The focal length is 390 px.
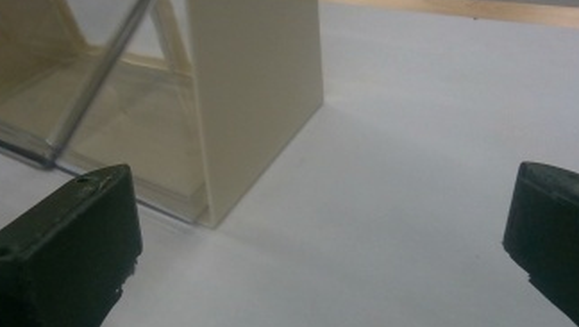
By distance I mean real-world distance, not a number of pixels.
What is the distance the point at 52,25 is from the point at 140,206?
23.8 cm

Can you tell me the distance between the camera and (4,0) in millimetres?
318

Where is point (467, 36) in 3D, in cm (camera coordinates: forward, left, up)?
(32.9, -15.0, 10.7)

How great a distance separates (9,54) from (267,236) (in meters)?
0.291

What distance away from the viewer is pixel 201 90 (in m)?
0.165

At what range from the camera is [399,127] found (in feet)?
0.800

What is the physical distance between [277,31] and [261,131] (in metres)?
0.053

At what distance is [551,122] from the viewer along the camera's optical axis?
232 mm

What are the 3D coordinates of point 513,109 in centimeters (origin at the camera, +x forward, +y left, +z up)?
(24.5, -14.2, 3.4)

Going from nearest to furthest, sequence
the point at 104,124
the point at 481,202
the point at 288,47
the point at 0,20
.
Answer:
the point at 481,202 < the point at 288,47 < the point at 104,124 < the point at 0,20

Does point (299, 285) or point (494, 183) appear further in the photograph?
point (494, 183)

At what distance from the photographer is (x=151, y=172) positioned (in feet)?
0.758

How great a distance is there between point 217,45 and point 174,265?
10.2 centimetres

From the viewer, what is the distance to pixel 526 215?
0.270ft

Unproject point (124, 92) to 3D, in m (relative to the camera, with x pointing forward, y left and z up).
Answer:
(0.311, 0.131, 0.056)

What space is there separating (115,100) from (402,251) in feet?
0.793

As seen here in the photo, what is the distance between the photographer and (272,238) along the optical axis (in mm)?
188

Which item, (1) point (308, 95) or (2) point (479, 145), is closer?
(2) point (479, 145)

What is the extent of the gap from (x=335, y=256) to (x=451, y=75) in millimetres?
180

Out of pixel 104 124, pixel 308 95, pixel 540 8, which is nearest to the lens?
pixel 308 95

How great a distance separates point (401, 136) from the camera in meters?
0.236

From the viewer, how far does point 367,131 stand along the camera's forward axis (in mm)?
244
